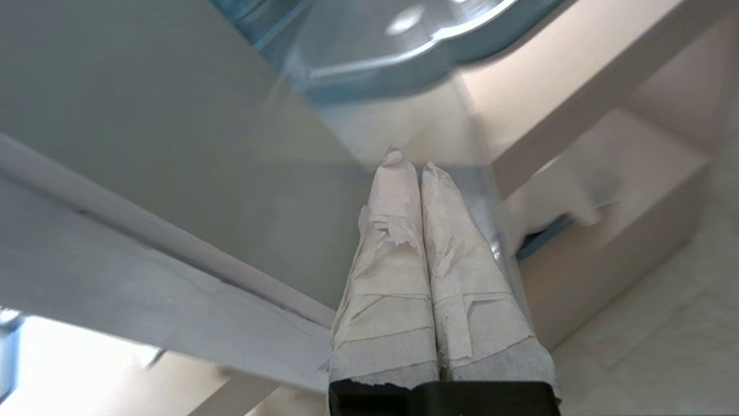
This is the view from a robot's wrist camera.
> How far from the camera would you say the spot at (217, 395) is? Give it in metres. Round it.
0.56 metres.
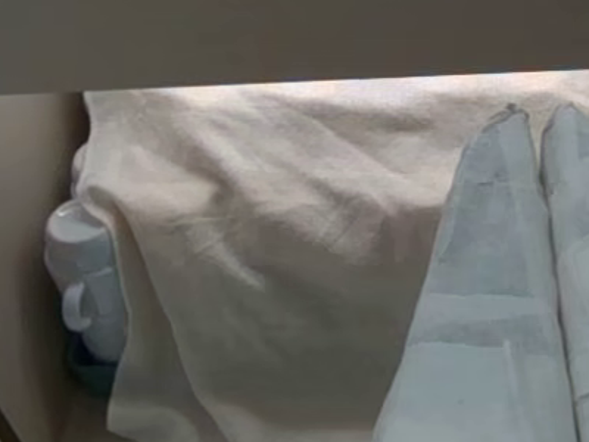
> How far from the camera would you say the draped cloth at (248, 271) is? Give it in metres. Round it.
0.79 metres.
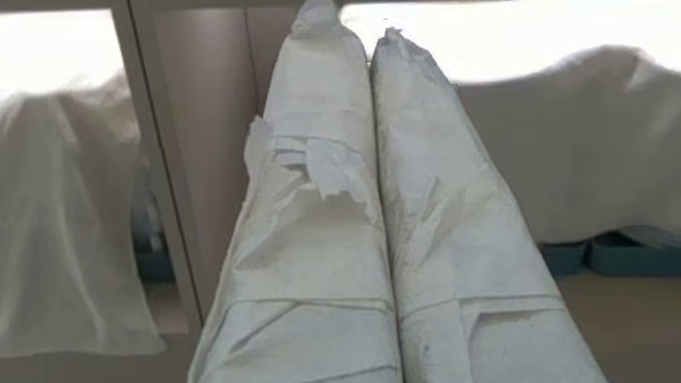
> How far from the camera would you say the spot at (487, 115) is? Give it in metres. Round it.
0.84 metres.
